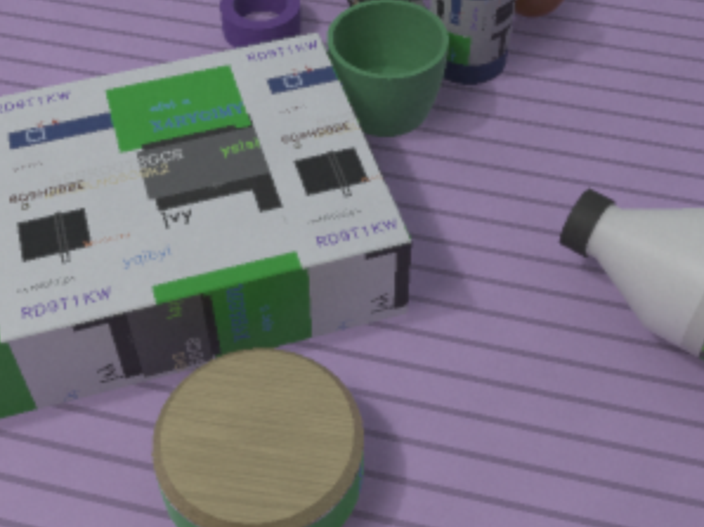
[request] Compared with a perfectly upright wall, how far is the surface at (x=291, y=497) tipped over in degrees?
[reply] 90
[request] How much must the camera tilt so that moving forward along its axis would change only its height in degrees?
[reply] 38
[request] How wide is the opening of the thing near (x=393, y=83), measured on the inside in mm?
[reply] 58
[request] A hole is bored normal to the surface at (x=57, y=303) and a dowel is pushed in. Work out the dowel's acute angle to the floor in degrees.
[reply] 90
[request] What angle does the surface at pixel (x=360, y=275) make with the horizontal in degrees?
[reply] 90
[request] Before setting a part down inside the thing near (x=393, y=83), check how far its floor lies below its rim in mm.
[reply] 41
